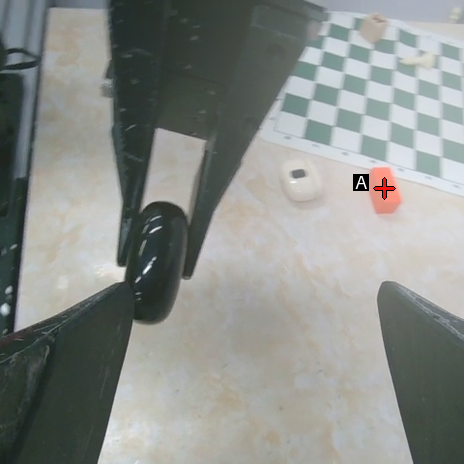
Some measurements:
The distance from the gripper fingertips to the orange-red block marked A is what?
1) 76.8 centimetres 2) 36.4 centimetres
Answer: 2
